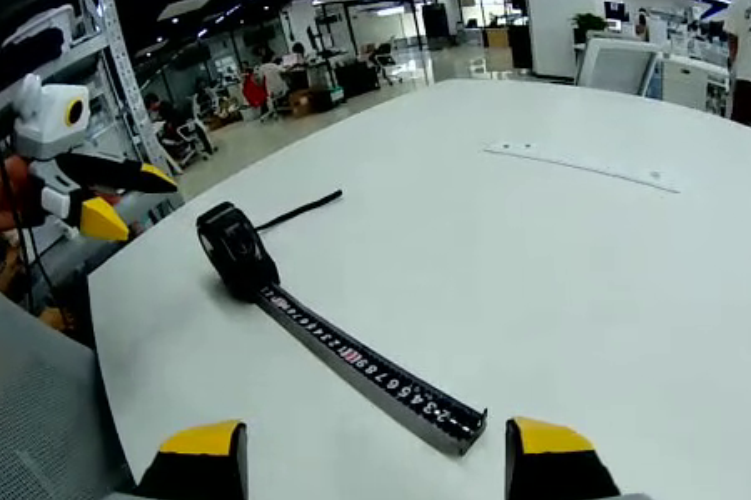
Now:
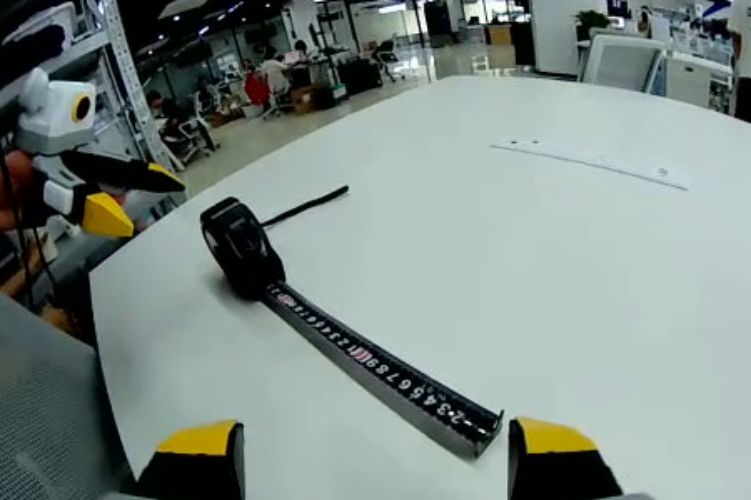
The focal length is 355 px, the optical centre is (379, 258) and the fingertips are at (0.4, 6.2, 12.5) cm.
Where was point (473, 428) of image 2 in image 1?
[458, 426]
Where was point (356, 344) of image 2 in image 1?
[346, 345]
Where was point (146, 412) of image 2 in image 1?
[143, 413]
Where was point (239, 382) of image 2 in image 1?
[236, 383]
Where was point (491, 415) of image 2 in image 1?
[475, 414]
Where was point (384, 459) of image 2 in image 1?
[373, 456]
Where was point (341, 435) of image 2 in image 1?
[331, 434]
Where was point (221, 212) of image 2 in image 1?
[216, 216]
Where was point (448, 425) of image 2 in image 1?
[433, 424]
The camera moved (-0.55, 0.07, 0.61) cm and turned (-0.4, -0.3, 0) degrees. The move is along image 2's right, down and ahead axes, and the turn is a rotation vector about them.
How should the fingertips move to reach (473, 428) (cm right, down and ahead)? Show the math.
In image 1: (458, 426)
Lens distortion: too large to triangulate
Depth by eye: about 17.2 cm
Right of the camera: about 5.1 cm
Down from the camera: about 9.2 cm
From the fingertips = (right, down, depth) - fingertips = (5.1, 9.2, 17.2) - (0.4, 6.2, 12.5) = (4.7, 3.0, 4.7) cm
Would closing now pinch that exact spot? no
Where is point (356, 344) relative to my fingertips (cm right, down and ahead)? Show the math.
In image 1: (346, 345)
Lens distortion: small
Corrected for the turn = (346, 345) rotated by (0.4, 0.3, 0) degrees = (348, 342)
Shift in x = 348 - 356 = -8 px, too small to triangulate
Depth by eye: about 24.3 cm
Right of the camera = (x - centre x) * depth / focal length = (356 - 379) * 24.3 / 355 = -1.6 cm
Down from the camera = (y - centre y) * depth / focal length = (344 - 258) * 24.3 / 355 = 5.9 cm
From the fingertips = (right, down, depth) - fingertips = (-1.6, 5.9, 24.3) - (0.4, 6.2, 12.5) = (-2.0, -0.3, 11.8) cm
Would closing now pinch that exact spot? no
